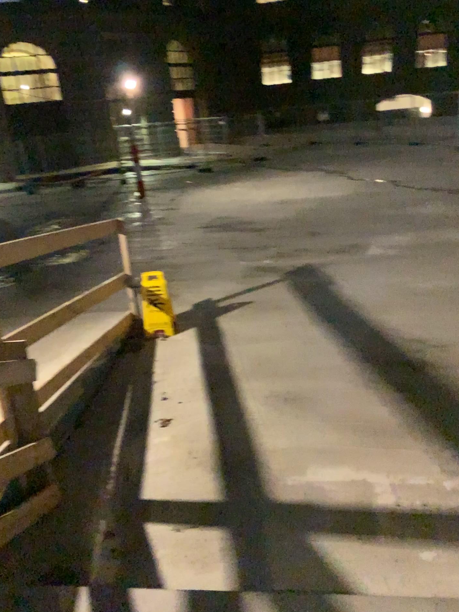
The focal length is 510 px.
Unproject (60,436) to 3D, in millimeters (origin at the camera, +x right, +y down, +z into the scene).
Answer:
(-1185, 917, 3624)

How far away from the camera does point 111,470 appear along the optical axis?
3.30 metres

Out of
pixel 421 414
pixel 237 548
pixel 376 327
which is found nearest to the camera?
pixel 237 548

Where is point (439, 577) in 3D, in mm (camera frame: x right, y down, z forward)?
(952, 1233, 2356)

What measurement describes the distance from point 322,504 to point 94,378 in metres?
2.19

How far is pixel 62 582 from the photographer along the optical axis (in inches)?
97.0

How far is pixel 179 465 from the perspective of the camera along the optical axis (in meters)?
3.29

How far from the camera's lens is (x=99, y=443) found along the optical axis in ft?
11.6

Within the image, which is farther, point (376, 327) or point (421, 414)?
point (376, 327)

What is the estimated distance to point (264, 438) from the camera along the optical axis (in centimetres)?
344

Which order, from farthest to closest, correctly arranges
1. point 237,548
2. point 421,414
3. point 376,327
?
1. point 376,327
2. point 421,414
3. point 237,548

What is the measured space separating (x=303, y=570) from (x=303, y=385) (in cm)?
169

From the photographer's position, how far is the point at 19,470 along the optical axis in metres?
2.75

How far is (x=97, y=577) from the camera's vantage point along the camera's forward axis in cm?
248

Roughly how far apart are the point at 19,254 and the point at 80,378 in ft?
3.68

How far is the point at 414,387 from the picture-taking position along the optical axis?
378cm

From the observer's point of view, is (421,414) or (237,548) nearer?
(237,548)

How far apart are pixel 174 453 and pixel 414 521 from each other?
1514 millimetres

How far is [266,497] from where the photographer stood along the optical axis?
9.68 ft

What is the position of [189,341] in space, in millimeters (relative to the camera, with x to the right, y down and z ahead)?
(-382, 341, 4884)

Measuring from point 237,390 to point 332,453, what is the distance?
3.38 feet

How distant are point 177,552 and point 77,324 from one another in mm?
2863
